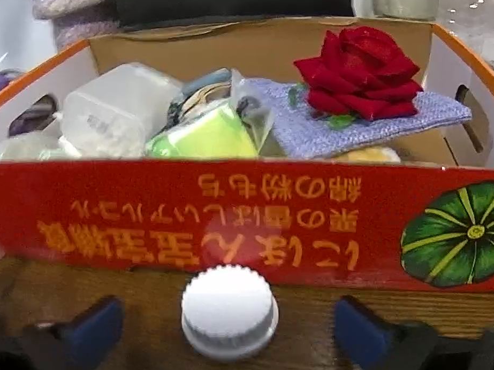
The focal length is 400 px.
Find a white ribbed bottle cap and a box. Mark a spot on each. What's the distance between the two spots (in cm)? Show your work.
White ribbed bottle cap: pixel (228, 311), depth ≈ 15.3 cm
Box: pixel (175, 218), depth ≈ 16.1 cm
Difference in the image plane ≈ 4.3 cm
Depth difference = 16.1 - 15.3 = 0.8 cm
Total distance = √(difference in the image plane² + depth difference²) = √(4.3² + 0.8²) = 4.4 cm
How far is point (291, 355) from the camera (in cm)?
15.2
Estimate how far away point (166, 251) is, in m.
0.177
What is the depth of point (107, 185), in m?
0.153
